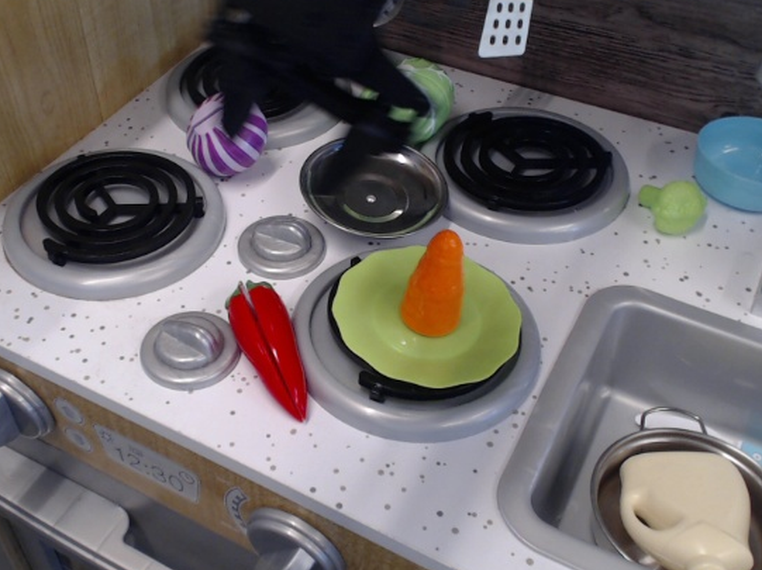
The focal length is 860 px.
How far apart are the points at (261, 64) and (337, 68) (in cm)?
3.6
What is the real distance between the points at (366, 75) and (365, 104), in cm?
2.0
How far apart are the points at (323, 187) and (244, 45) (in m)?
0.07
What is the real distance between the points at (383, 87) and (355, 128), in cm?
2.2
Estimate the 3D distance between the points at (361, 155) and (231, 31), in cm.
7.6
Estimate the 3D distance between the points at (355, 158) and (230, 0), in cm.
8.3
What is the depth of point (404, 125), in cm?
36.7
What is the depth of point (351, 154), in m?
0.37
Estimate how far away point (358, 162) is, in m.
0.37
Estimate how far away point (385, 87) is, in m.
0.35
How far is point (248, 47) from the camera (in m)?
0.35
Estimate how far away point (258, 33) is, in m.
0.36
